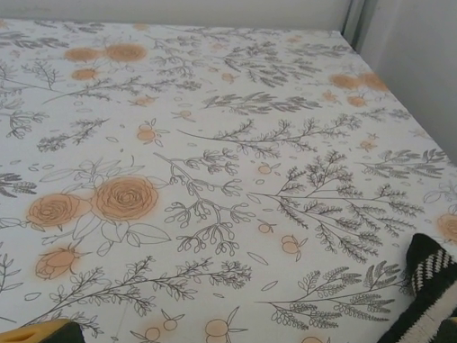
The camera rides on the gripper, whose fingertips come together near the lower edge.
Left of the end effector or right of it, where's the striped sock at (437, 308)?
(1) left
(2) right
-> (2) right
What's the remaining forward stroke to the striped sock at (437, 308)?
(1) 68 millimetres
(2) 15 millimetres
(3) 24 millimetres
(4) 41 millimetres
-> (1) 68 millimetres
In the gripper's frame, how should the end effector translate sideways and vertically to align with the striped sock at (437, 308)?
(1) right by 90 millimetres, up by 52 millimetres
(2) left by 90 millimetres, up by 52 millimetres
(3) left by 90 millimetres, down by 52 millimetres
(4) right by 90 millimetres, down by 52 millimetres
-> (4) right by 90 millimetres, down by 52 millimetres
